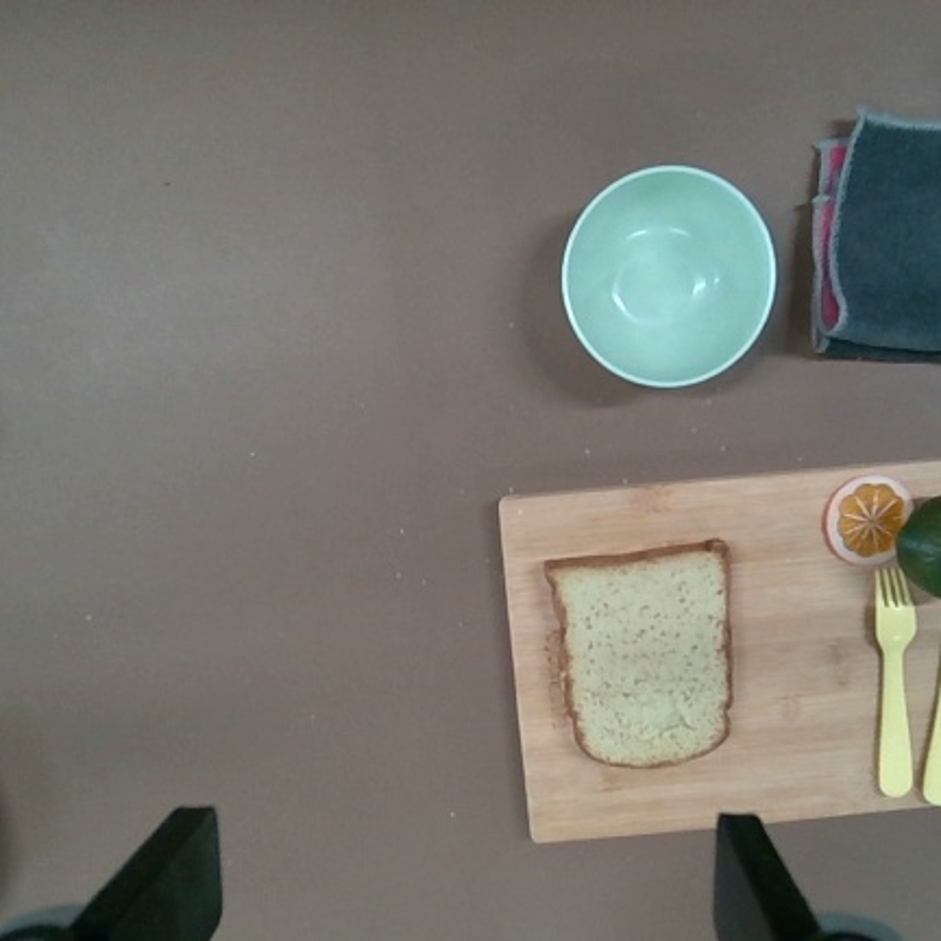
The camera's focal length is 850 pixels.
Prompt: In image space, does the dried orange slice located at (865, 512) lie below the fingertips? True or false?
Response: False.

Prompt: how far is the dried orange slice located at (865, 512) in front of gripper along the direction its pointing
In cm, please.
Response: 36.7cm more.

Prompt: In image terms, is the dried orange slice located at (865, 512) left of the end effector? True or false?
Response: False

